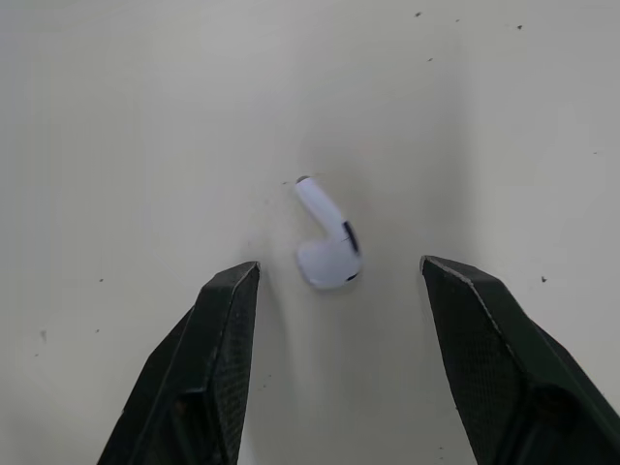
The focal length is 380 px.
closest to lens, the spot at pixel 502,334 or the spot at pixel 324,364: The spot at pixel 502,334
distance camera to the spot at pixel 327,412: 4.2 inches
estimated depth of the spot at pixel 345,395: 4.2 inches
the spot at pixel 444,224 z-depth: 4.1 inches
distance from camera to the spot at pixel 377,198: 4.1 inches
the spot at pixel 465,31 depth estimate: 4.0 inches
real distance the spot at pixel 444,224 to the spot at pixel 324,364: 2.0 inches
